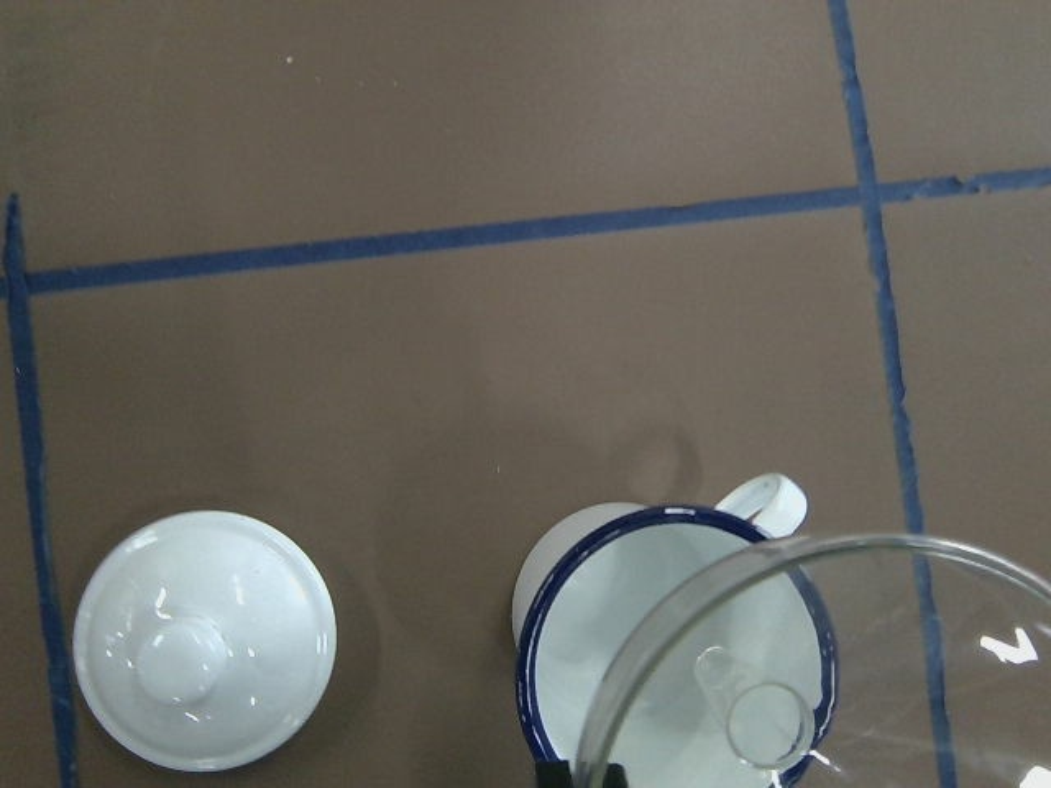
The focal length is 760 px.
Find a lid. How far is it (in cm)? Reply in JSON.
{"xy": [206, 627], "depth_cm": 30.0}
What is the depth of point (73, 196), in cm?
33.5
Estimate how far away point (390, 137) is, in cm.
34.8
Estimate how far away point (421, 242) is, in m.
0.348
